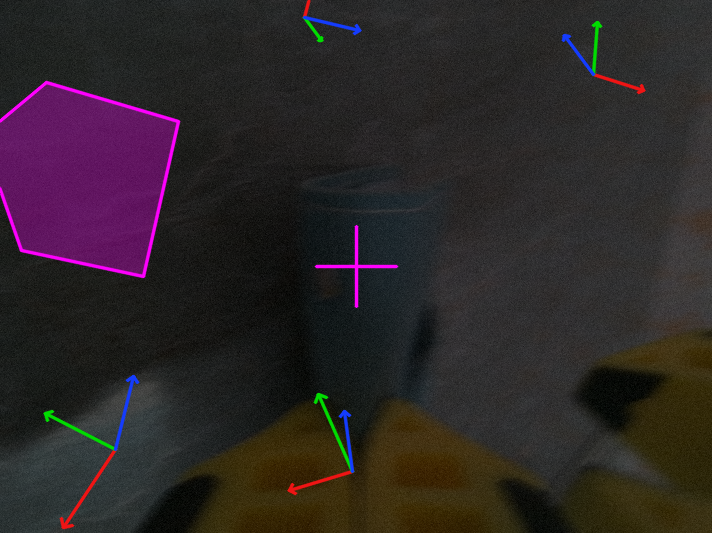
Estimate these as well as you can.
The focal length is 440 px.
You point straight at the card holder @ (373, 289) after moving 0.3cm right and 3.7cm up.
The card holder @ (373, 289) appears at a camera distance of 7.3cm.
